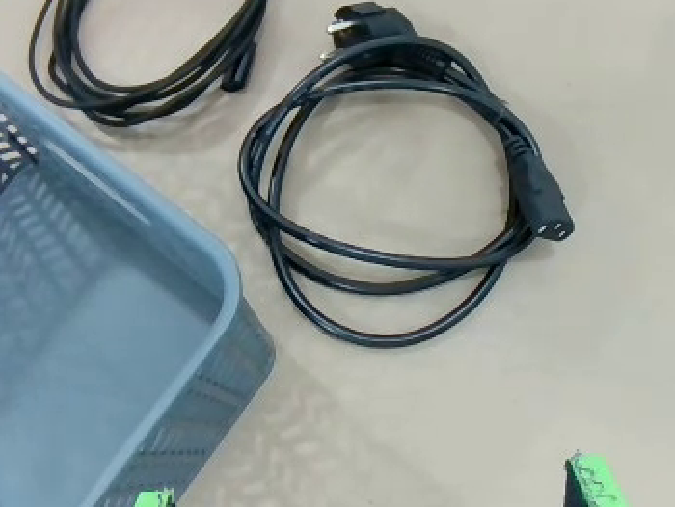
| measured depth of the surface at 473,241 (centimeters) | 35.9 |
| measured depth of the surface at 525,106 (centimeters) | 38.0 |
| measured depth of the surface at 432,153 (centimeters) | 37.6 |
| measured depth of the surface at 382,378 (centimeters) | 34.4 |
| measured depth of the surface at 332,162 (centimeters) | 38.0 |
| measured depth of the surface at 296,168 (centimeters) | 38.1 |
